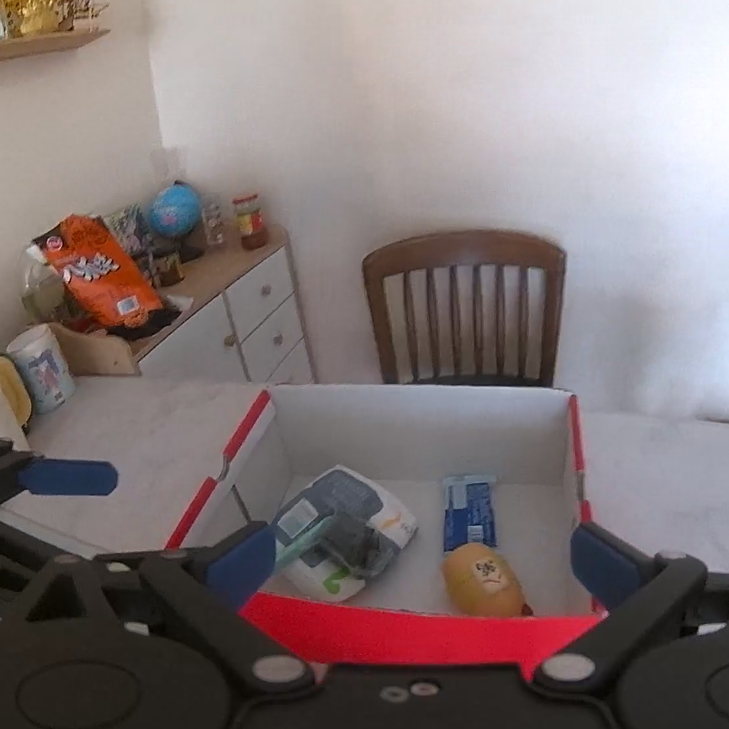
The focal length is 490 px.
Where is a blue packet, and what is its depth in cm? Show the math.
Location: (468, 496)
Endpoints: (445, 514), (493, 513)
Size in pixels = sqrt((493 - 445)^2 + (514 - 513)^2) = 48 px
Physical size: about 4.1 cm
Depth = focal length * physical size / size in pixels = 490 * 4.1 / 48 = 41.9 cm
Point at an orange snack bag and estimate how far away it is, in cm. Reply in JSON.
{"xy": [101, 276], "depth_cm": 65.8}
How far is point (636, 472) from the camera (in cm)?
46.3
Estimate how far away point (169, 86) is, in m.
0.957
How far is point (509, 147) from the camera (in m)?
0.947
